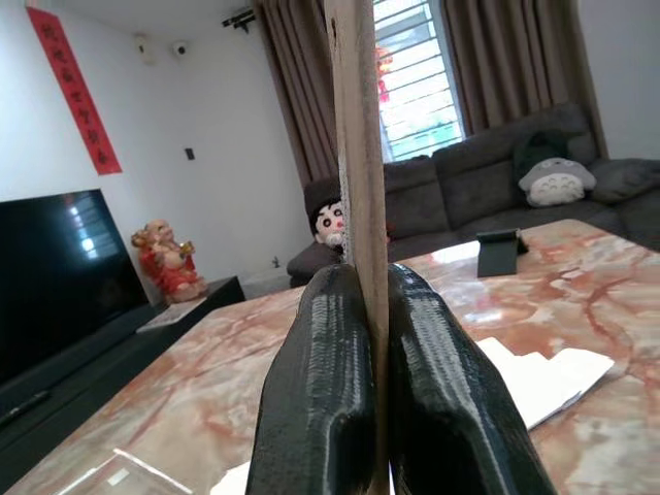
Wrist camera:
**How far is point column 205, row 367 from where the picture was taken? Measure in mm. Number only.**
719

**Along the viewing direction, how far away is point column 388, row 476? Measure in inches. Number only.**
2.8

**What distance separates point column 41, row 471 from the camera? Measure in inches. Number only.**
21.9

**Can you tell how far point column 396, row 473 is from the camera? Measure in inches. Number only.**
2.6

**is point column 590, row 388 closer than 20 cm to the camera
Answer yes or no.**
no

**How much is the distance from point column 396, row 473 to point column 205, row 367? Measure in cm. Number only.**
71.2

